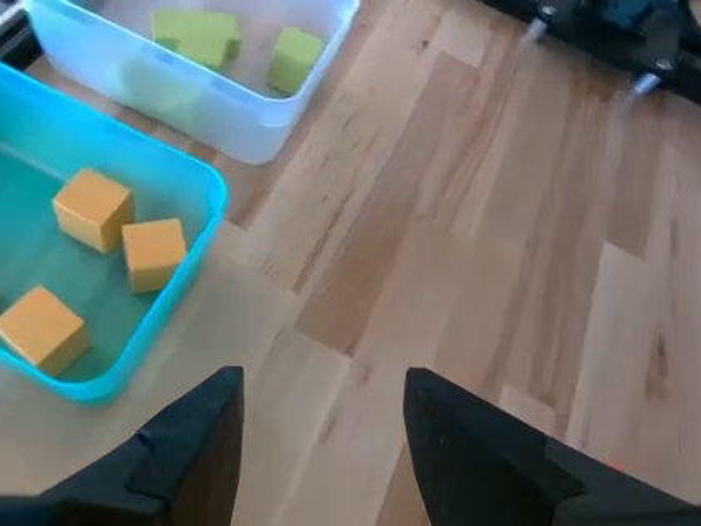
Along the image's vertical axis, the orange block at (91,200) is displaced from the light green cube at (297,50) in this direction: down.
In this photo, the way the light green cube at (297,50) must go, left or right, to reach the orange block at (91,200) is left.
